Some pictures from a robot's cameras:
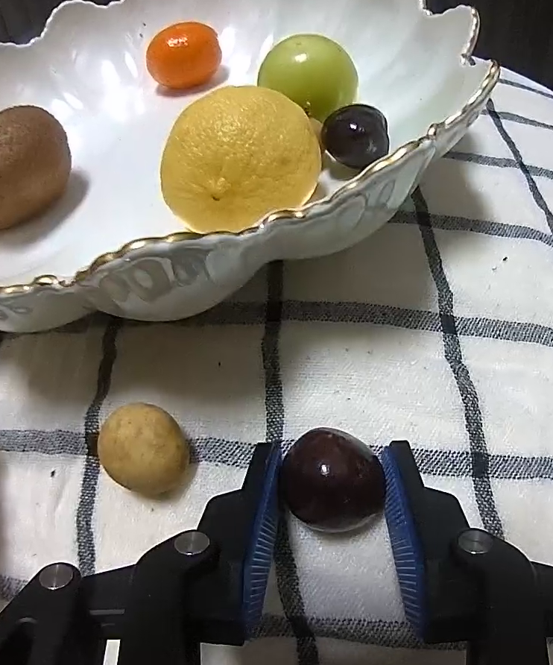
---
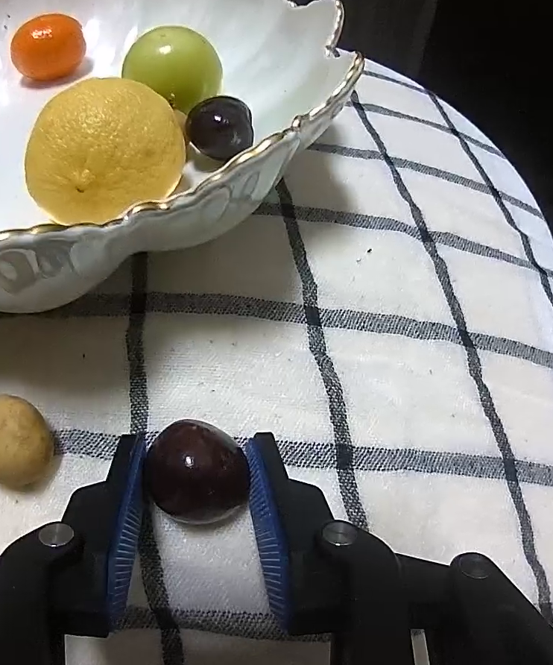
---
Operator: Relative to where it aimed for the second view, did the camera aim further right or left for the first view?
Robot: left
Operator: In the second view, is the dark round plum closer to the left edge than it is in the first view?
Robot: yes
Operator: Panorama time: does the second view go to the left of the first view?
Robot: no
